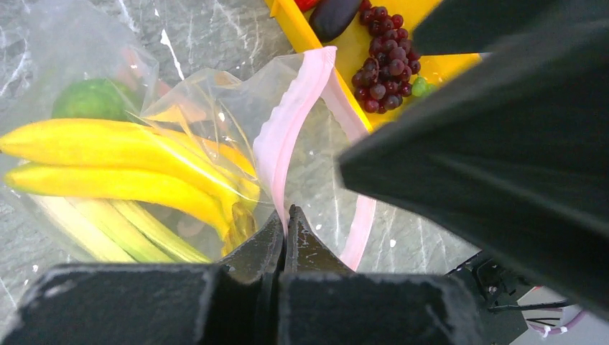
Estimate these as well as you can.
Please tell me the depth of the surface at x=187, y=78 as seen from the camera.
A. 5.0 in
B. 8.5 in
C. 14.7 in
C. 14.7 in
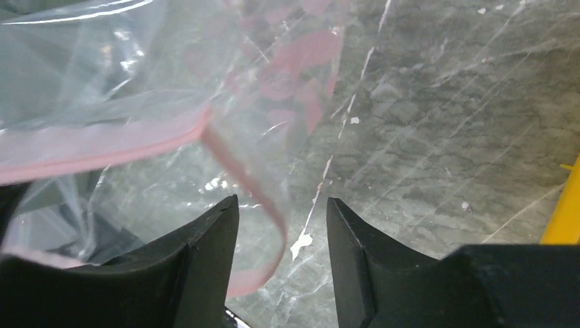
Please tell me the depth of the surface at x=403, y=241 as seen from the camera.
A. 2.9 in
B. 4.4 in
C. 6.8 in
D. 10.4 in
D. 10.4 in
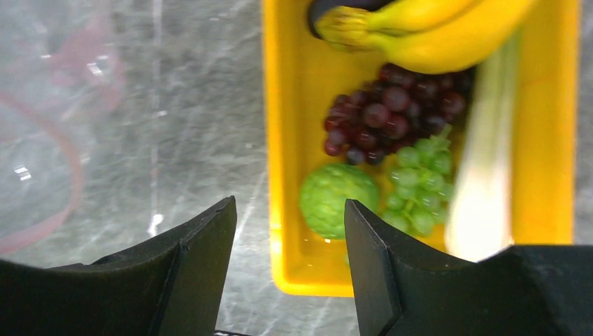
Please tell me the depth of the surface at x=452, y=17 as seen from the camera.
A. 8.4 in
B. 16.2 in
A. 8.4 in
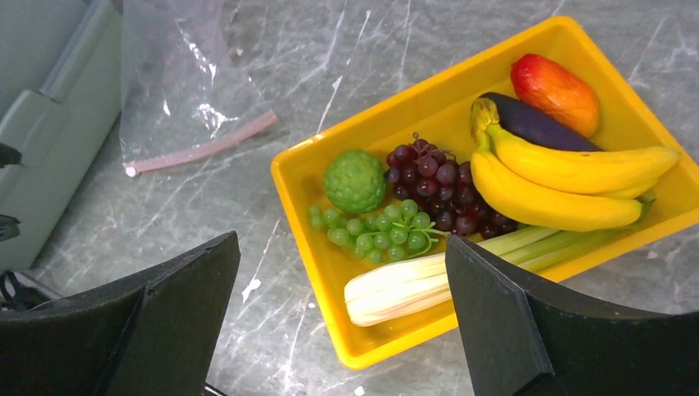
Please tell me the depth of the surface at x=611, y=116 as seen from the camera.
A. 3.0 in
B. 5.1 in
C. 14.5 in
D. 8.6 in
C. 14.5 in
